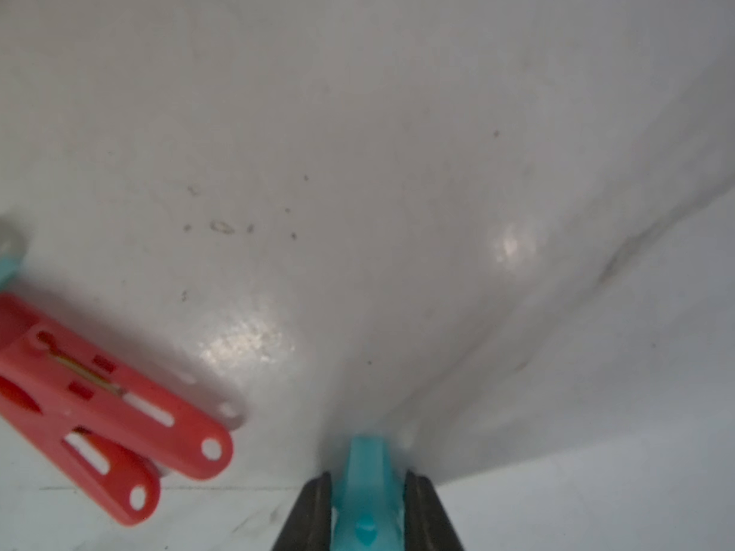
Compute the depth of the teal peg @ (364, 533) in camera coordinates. 8.1 cm
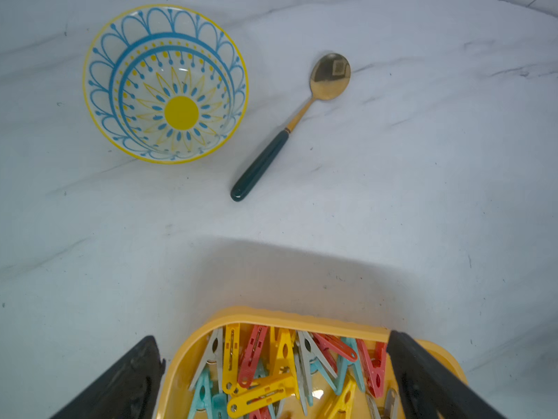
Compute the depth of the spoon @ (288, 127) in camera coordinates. 24.4 cm
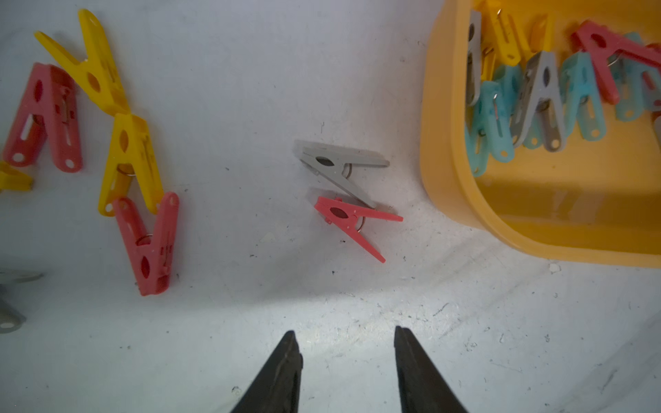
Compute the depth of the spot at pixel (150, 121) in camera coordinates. 14.0 cm
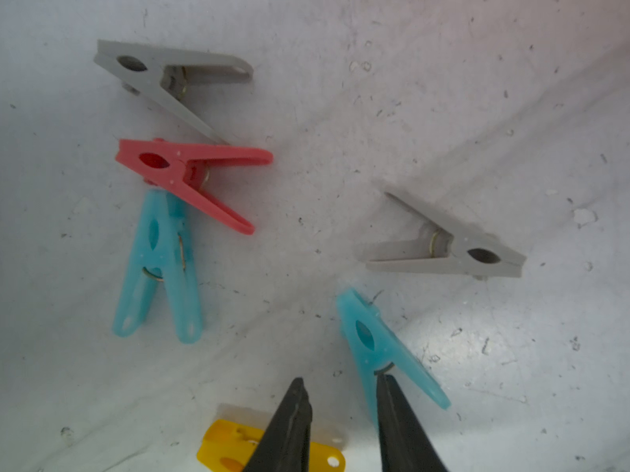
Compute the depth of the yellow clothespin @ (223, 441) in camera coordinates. 10.3 cm
